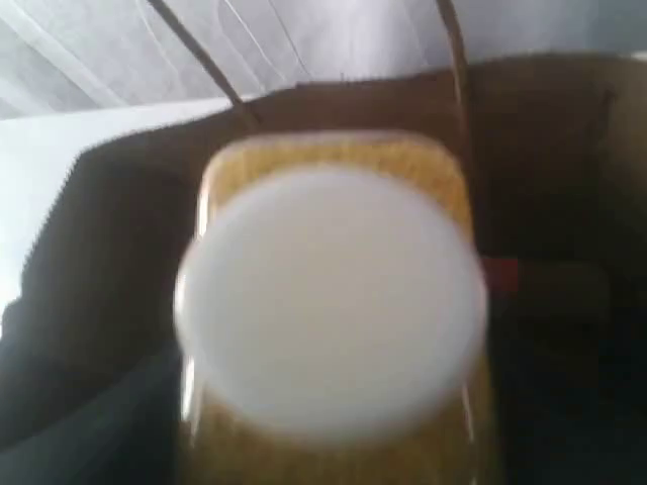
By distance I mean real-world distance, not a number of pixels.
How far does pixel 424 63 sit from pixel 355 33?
87 mm

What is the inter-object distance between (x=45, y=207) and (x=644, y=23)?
64.9 centimetres

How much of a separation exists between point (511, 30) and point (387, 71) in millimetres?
153

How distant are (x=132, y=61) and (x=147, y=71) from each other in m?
0.024

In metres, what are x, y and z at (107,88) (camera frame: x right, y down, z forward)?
(-0.341, -0.212, 0.799)

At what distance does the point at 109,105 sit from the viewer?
0.844 metres

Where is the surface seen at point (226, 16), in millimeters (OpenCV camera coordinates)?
(-115, -247, 604)

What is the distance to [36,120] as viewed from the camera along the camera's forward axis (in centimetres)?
67.2

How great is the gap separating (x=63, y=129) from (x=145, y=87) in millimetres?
173

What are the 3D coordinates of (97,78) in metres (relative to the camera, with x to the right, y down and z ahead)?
(-0.348, -0.222, 0.778)

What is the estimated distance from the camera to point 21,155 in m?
0.644

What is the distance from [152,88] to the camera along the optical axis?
2.547ft

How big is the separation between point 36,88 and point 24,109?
9.7cm

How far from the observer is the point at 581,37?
0.497m

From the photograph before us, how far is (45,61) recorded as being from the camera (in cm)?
76.3

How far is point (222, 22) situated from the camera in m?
0.614

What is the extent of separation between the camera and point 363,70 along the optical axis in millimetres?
624

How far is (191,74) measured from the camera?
72.1cm
